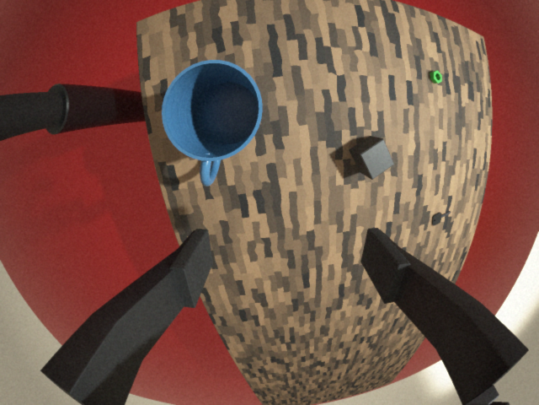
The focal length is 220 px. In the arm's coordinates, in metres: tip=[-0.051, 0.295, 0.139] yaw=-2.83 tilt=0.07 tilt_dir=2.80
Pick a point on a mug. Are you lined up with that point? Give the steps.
Mug: at (211, 113)
Going straight down, the gripper lands at: (273, 175)
Gap right in the picture ≈ -0.079 m
Gap up in the picture ≈ 0.087 m
Picture right, in the arm's axes = (cos(yaw), sin(yaw)) = (cos(-2.83), sin(-2.83)) = (-0.952, -0.307)
Picture up, in the arm's axes = (-sin(yaw), cos(yaw)) = (0.307, -0.952)
Move = gap right × picture right + gap up × picture up = -0.079 × (-0.952, -0.307) + 0.087 × (0.307, -0.952) = (0.102, -0.059) m
New position = tip + move = (-0.051, 0.295) + (0.102, -0.059) = (0.051, 0.236) m
Length of the move = √(0.102² + (-0.059)²) = 0.118 m
Lined up (within 0.02 m)? 0.118 ≥ 0.02, so no
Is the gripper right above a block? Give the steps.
Block: at (371, 156)
Going straight down, the gripper lands at: (273, 175)
Gap right in the picture ≈ 0.123 m
Gap up in the picture ≈ 0.036 m
Picture right, in the arm's axes = (cos(yaw), sin(yaw)) = (cos(-2.83), sin(-2.83)) = (-0.952, -0.307)
Picture up, in the arm's axes = (-sin(yaw), cos(yaw)) = (0.307, -0.952)
Move = gap right × picture right + gap up × picture up = 0.123 × (-0.952, -0.307) + 0.036 × (0.307, -0.952) = (-0.106, -0.072) m
New position = tip + move = (-0.051, 0.295) + (-0.106, -0.072) = (-0.157, 0.223) m
Length of the move = √((-0.106)² + (-0.072)²) = 0.128 m
Lined up (within 0.02 m)? 0.128 ≥ 0.02, so no
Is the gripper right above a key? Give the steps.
Key: at (438, 218)
Going straight down, the gripper lands at: (273, 175)
Gap right in the picture ≈ 0.326 m
Gap up in the picture ≈ -0.080 m
Picture right, in the arm's axes = (cos(yaw), sin(yaw)) = (cos(-2.83), sin(-2.83)) = (-0.952, -0.307)
Picture up, in the arm's axes = (-sin(yaw), cos(yaw)) = (0.307, -0.952)
Move = gap right × picture right + gap up × picture up = 0.326 × (-0.952, -0.307) + (-0.080) × (0.307, -0.952) = (-0.335, -0.024) m
New position = tip + move = (-0.051, 0.295) + (-0.335, -0.024) = (-0.386, 0.271) m
Length of the move = √((-0.335)² + (-0.024)²) = 0.336 m
Lined up (within 0.02 m)? 0.336 ≥ 0.02, so no
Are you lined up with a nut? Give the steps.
Nut: at (437, 78)
Going straight down, the gripper lands at: (273, 175)
Gap right in the picture ≈ 0.273 m
Gap up in the picture ≈ 0.176 m
Picture right, in the arm's axes = (cos(yaw), sin(yaw)) = (cos(-2.83), sin(-2.83)) = (-0.952, -0.307)
Picture up, in the arm's axes = (-sin(yaw), cos(yaw)) = (0.307, -0.952)
Move = gap right × picture right + gap up × picture up = 0.273 × (-0.952, -0.307) + 0.176 × (0.307, -0.952) = (-0.206, -0.251) m
New position = tip + move = (-0.051, 0.295) + (-0.206, -0.251) = (-0.257, 0.044) m
Length of the move = √((-0.206)² + (-0.251)²) = 0.325 m
Lined up (within 0.02 m)? 0.325 ≥ 0.02, so no
